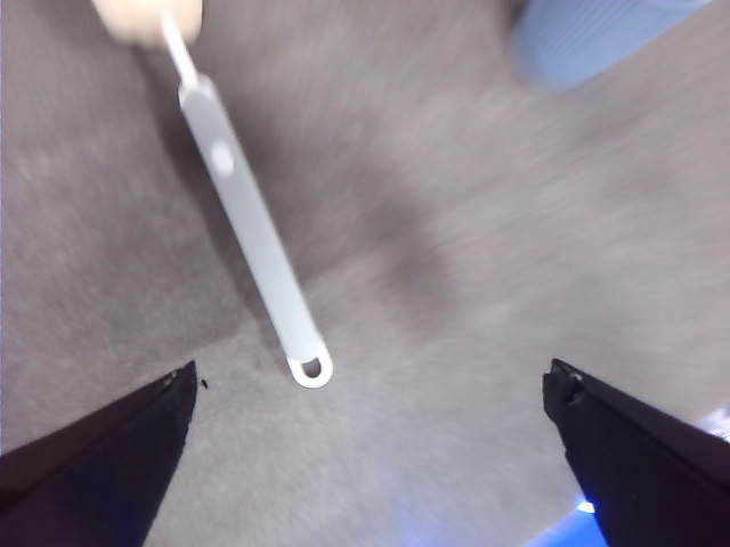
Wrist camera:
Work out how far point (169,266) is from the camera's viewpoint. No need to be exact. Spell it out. twenty-seven centimetres
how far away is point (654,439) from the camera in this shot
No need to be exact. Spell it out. seven centimetres
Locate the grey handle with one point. (254,245)
